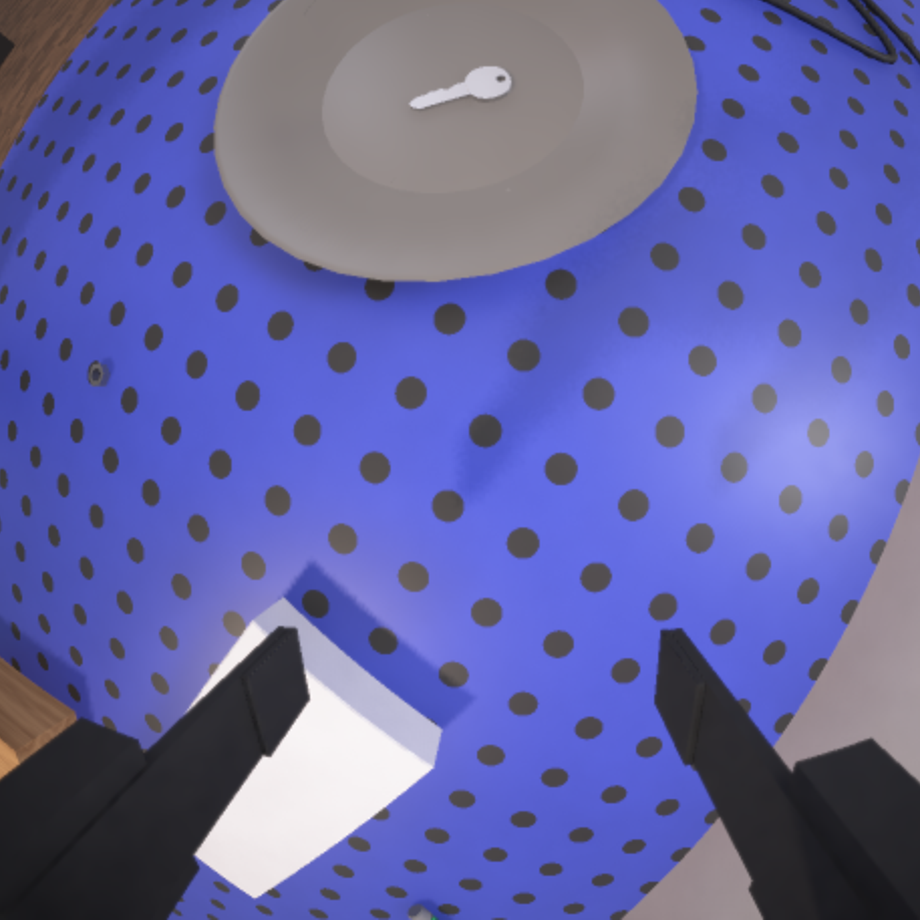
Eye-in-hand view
What's the left-right separation from the fingertips to the box at pixel [317, 763]? 6.5 centimeters left
what correction lines the end effector up with the spot at [699, 168]? horizontal and vertical 8.3 centimeters right, 15.9 centimeters up
Operator question: is the nut at pixel [99, 371] on the right of the gripper? No
As viewed from the wrist camera, by how much is the box at pixel [317, 763] above or below the gripper's line? 6.8 centimeters down
vertical distance from gripper axis to the plate at pixel [462, 162] (end-effector frame)? 15.3 centimeters up
